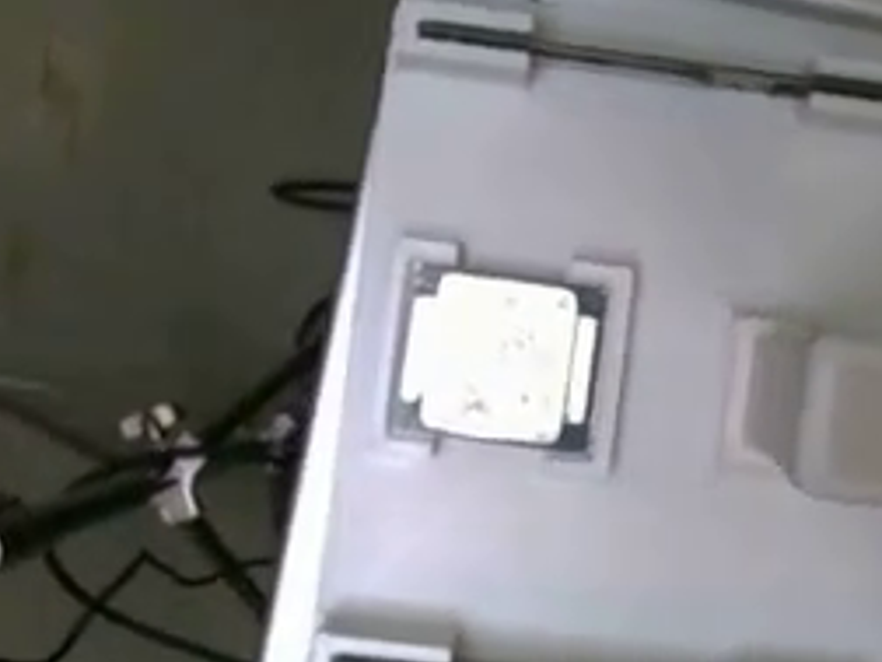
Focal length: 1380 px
Q1. Suppose the white tray located at (645, 513) moved straight down the image without any sideways drift. Would it end up in the right half of the frame?
A) yes
B) no
A1. A)

Q2. If the white tray located at (645, 513) must leave the photo by the nearest side, which way does it travel, left or right?
A) right
B) left
A2. A)

